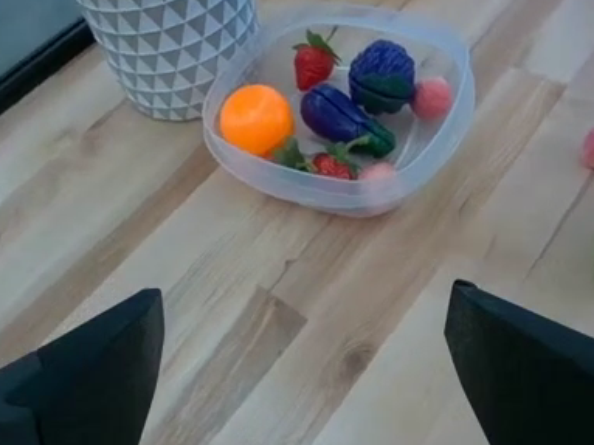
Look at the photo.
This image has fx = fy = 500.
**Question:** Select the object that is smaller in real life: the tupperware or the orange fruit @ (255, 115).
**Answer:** The orange fruit

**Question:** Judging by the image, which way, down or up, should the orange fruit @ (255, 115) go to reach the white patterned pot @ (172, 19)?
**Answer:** Up

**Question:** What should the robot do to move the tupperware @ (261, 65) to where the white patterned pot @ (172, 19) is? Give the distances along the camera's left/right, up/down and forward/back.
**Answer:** Left: 6.1 centimeters / up: 1.5 centimeters / back: 5.6 centimeters

